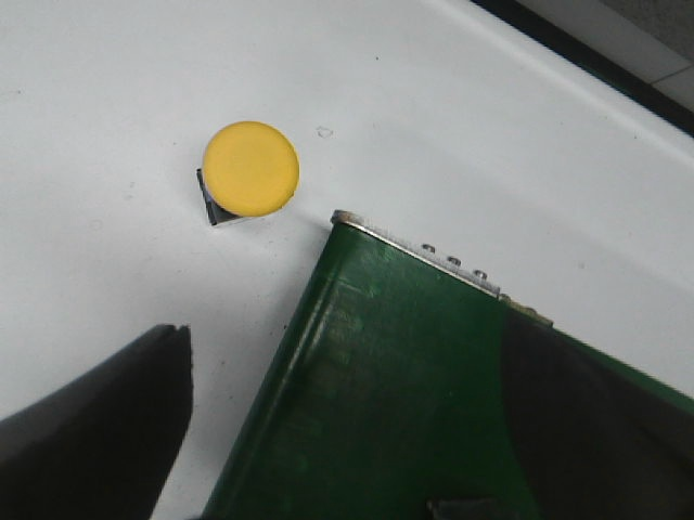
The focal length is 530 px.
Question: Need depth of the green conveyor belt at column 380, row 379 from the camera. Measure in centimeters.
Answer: approximately 22.6 cm

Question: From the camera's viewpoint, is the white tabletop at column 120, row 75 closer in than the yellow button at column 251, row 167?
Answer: nope

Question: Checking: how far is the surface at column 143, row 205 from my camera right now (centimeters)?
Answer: approximately 27.0 cm

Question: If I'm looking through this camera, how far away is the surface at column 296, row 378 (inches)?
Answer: approximately 8.5 in

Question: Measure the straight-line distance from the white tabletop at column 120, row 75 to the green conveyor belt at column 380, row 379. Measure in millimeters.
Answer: approximately 198 mm

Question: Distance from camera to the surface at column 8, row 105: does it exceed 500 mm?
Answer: nope

